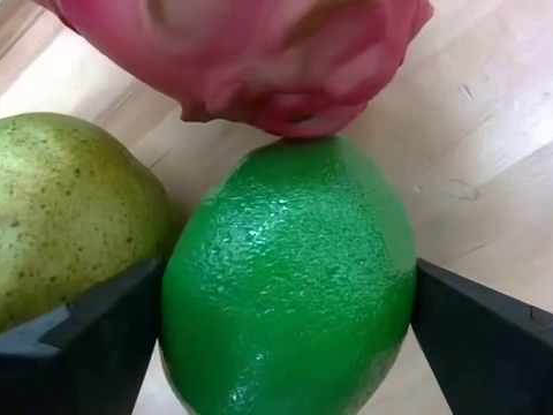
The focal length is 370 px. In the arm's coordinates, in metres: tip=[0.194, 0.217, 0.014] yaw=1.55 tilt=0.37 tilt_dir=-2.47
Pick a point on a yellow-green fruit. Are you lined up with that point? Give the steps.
Yellow-green fruit: at (42, 211)
Where the gripper would land: (292, 275)
Error right in the picture ~ -0.052 m
Error up in the picture ~ 0.020 m
Picture right, in the arm's axes = (cos(yaw), sin(yaw)) = (cos(1.55), sin(1.55)) = (0.021, 1.000)
Picture up, in the arm's axes = (-sin(yaw), cos(yaw)) = (-1.000, 0.021)
Move = error right * picture right + error up * picture up = -0.052 * (0.021, 1.000) + 0.020 * (-1.000, 0.021) = (-0.021, -0.052) m
Goal = tip + move = (0.194, 0.217) + (-0.021, -0.052) = (0.173, 0.165) m
Length of the move = sqrt((-0.021)**2 + (-0.052)**2) = 0.056 m
Lined up (within 0.02 m)? 0.056 >= 0.02, so no
